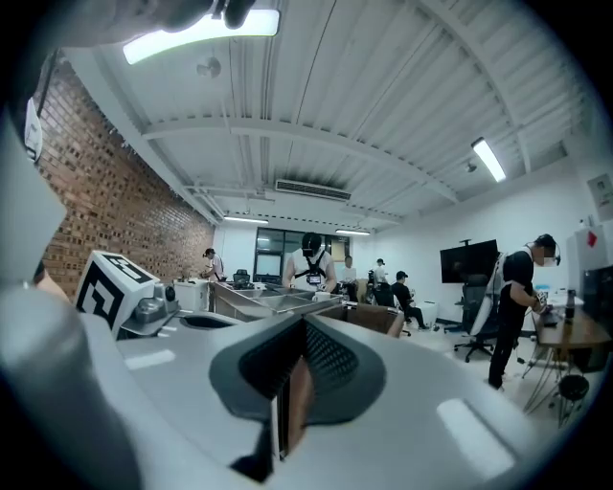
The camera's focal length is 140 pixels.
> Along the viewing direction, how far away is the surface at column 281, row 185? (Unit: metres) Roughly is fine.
2.58
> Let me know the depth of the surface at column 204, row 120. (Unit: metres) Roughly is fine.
1.32
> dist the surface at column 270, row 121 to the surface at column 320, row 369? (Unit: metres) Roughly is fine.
2.21
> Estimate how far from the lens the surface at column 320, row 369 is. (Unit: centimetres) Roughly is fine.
8
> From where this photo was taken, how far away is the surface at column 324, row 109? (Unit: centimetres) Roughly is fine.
139
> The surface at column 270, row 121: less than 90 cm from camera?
No
